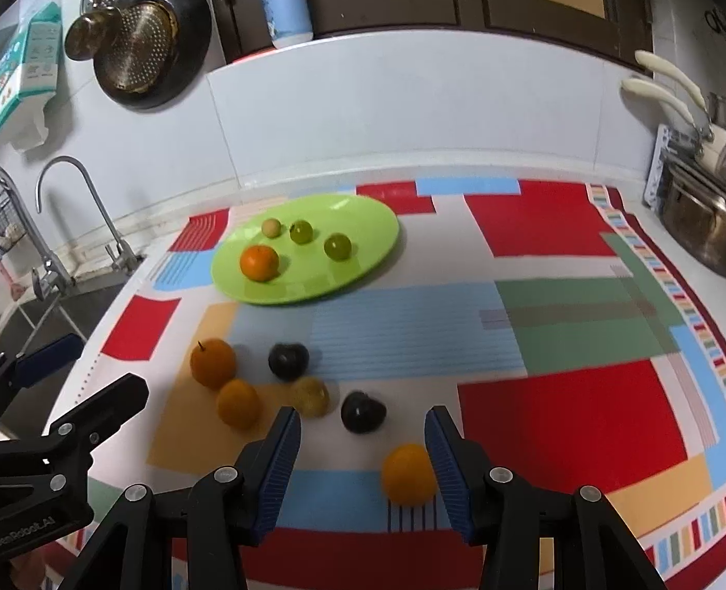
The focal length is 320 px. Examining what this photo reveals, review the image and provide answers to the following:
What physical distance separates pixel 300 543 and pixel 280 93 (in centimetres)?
49.4

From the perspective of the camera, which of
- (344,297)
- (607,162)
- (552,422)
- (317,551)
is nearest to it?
(317,551)

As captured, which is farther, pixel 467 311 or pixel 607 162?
pixel 607 162

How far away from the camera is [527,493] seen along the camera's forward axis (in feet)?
0.200

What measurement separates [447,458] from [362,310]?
201 millimetres

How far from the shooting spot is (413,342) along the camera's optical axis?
245 mm

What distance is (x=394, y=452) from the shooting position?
0.522 ft

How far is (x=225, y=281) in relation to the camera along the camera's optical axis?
316mm

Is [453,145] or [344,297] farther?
[453,145]

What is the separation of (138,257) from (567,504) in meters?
0.639

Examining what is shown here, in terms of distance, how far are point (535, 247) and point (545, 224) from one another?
0.211 feet

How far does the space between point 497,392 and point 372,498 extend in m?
0.110

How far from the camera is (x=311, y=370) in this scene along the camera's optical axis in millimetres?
236

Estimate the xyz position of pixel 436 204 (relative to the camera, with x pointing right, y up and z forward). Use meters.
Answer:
(0.099, 0.124, 0.414)

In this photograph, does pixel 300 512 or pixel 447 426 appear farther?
pixel 300 512

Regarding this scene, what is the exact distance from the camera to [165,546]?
1.94 inches

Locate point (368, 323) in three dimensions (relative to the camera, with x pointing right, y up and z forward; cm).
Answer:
(0.5, -2.4, 26.6)

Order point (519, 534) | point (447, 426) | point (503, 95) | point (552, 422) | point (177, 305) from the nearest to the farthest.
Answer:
point (519, 534), point (447, 426), point (552, 422), point (177, 305), point (503, 95)

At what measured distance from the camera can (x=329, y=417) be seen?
0.670 feet

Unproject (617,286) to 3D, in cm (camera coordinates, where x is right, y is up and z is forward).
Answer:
(27.0, 1.7, 26.0)

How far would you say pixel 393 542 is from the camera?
0.136 meters

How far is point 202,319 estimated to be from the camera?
0.988 ft

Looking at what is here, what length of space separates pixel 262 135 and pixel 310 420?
1.327 feet
